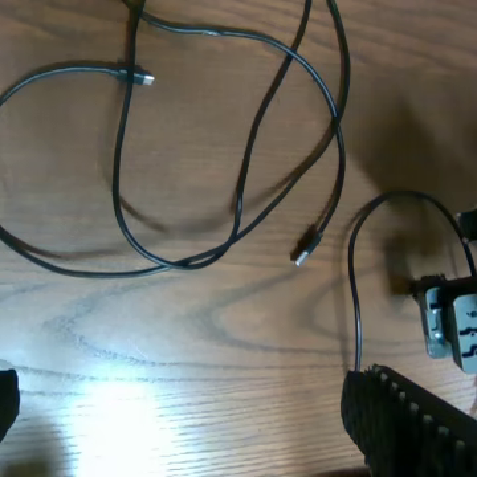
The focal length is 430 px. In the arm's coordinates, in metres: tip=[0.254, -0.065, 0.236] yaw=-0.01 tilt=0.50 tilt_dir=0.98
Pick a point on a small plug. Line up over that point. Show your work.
Small plug: pixel (310, 239)
Spot straight below the gripper: (90, 268)
Offset right in the image ≈ 0.191 m
Offset up in the image ≈ 0.022 m
Image right, in the arm's axes = (cos(yaw), sin(yaw)) = (cos(-0.01), sin(-0.01)) = (1.000, -0.010)
Image up, in the arm's axes = (-sin(yaw), cos(yaw)) = (0.010, 1.000)
Move = offset right × image right + offset up × image up = 0.191 × (1.000, -0.010) + 0.022 × (0.010, 1.000) = (0.191, 0.020) m
New position = tip + move = (0.254, -0.065) + (0.191, 0.020) = (0.445, -0.045) m
Length of the move = √(0.191² + 0.020²) = 0.192 m
Lined up already (within 0.02 m)? 0.192 ≥ 0.02, so no
